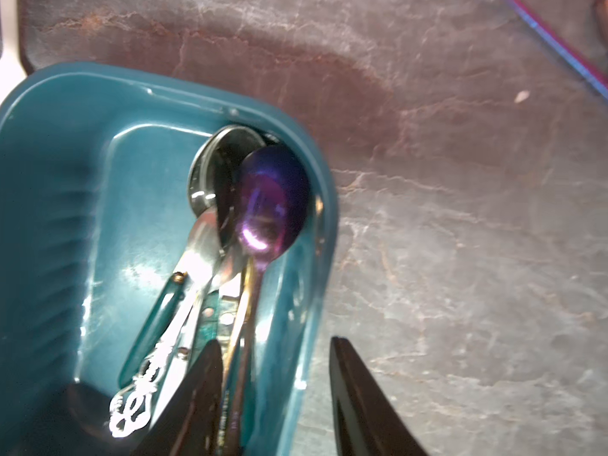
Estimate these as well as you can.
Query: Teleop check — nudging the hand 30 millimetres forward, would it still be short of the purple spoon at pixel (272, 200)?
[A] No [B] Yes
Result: B
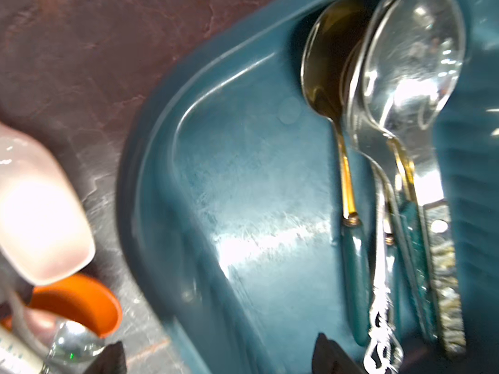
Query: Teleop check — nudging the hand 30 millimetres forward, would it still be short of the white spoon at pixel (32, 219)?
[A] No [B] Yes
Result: B
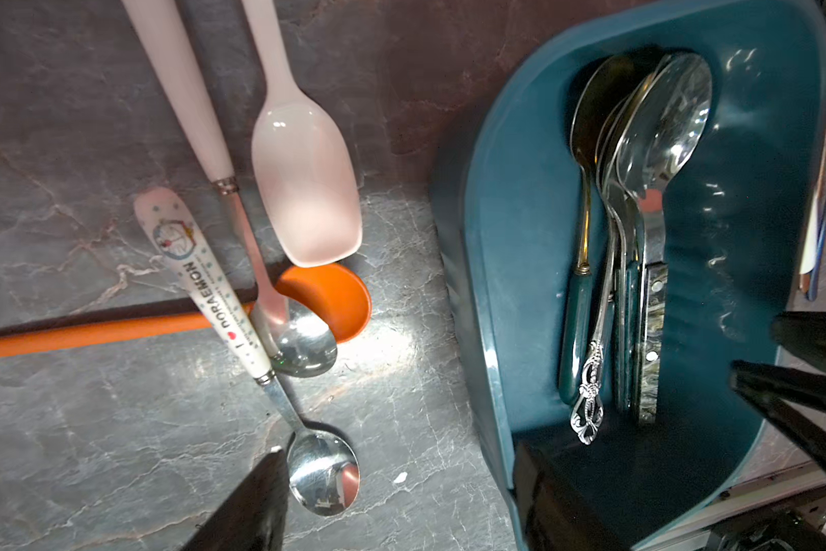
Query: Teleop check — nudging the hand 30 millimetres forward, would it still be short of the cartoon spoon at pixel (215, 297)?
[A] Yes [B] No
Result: A
